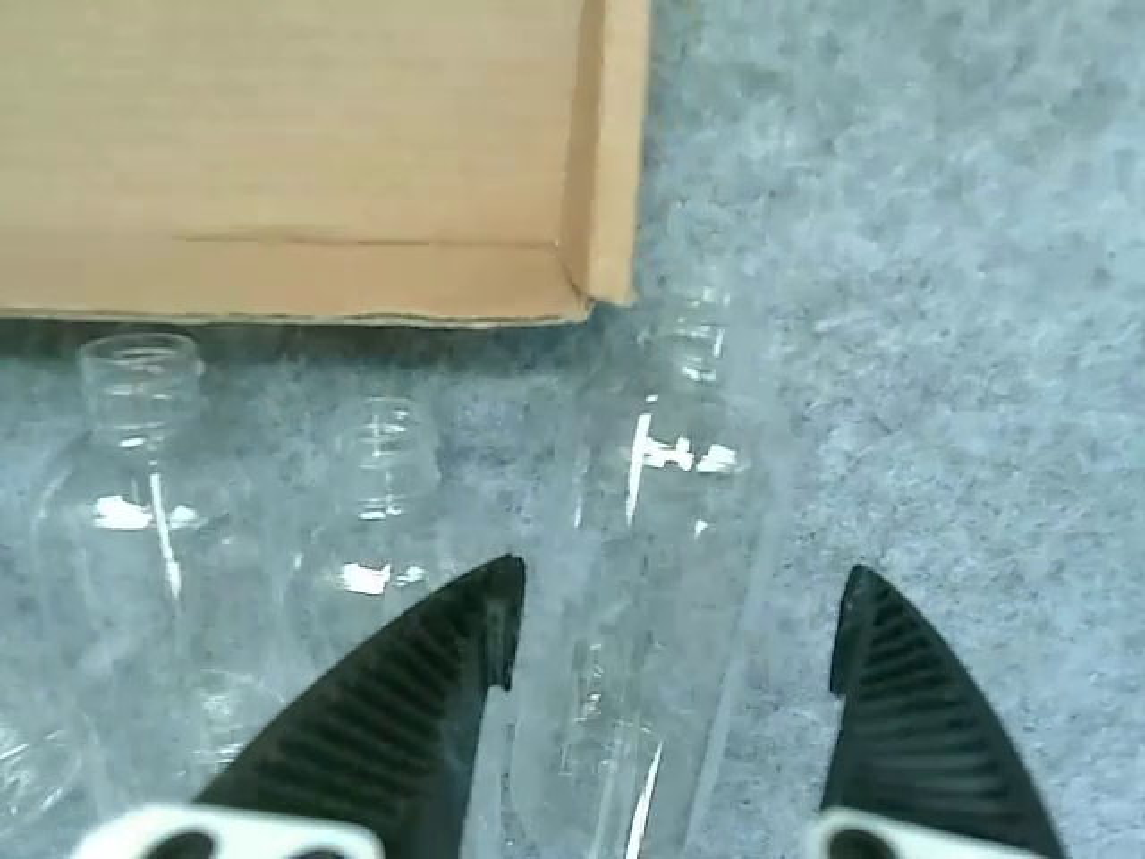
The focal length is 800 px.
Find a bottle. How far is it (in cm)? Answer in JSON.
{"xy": [627, 698], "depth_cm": 18.5}
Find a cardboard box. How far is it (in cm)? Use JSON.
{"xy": [419, 161], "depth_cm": 14.0}
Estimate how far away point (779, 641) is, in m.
0.18
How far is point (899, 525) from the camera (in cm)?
16.6
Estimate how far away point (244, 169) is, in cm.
14.1
